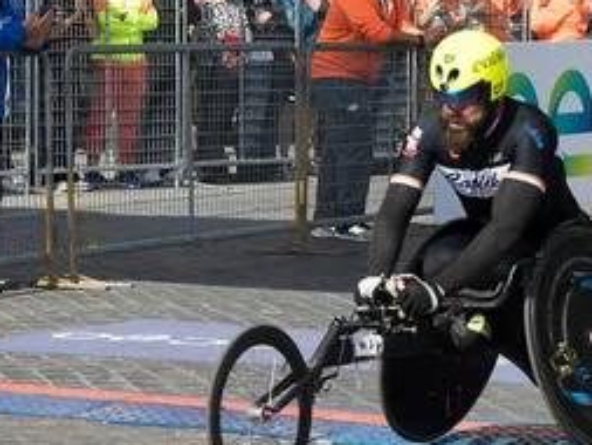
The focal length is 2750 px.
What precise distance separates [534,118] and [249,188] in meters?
7.84

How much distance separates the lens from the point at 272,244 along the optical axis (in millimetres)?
17734

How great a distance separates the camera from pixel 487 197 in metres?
9.62

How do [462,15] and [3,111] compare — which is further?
[462,15]

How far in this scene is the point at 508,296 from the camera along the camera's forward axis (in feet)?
31.0

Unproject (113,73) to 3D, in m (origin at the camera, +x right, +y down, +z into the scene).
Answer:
(-1.06, -0.86, 15.91)

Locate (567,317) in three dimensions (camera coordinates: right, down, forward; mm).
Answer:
(935, 326, 9468)

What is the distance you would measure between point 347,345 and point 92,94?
21.9 feet

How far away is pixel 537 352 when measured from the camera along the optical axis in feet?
30.4

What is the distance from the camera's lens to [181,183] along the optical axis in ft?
54.9

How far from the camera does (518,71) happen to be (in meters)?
18.4

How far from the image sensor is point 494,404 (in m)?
11.2

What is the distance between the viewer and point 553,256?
9.38 meters

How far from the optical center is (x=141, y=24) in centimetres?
1982

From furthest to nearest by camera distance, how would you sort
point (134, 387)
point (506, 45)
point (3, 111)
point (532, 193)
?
1. point (506, 45)
2. point (3, 111)
3. point (134, 387)
4. point (532, 193)

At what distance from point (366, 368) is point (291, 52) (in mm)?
4771

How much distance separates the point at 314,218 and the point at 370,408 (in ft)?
22.0

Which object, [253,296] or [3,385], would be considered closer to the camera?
[3,385]

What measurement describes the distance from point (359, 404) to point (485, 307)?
6.47 feet

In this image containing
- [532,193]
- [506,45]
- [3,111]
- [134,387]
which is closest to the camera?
[532,193]

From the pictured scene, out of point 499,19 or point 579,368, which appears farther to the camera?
point 499,19

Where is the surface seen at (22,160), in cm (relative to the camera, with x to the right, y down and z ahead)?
(-151, -34, 1522)

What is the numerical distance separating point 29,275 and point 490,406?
17.4 feet
